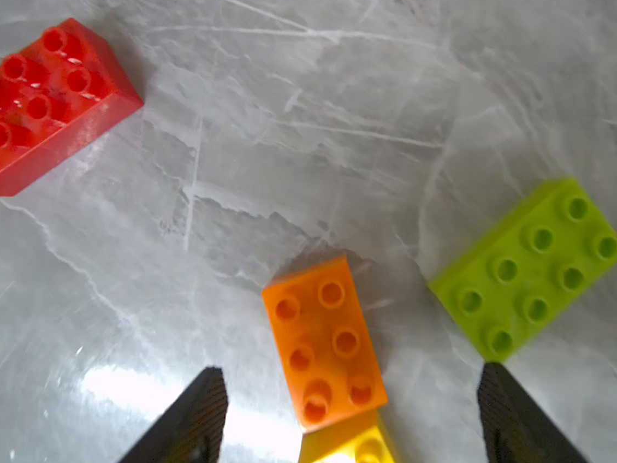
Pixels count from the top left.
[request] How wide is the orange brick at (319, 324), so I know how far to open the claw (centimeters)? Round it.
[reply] About 3 cm, judging by the image.
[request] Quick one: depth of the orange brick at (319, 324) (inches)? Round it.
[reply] About 5 in.
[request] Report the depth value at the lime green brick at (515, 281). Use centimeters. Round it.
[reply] Approximately 13 cm.
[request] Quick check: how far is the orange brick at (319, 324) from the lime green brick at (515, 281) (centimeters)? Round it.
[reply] 7 cm or so.
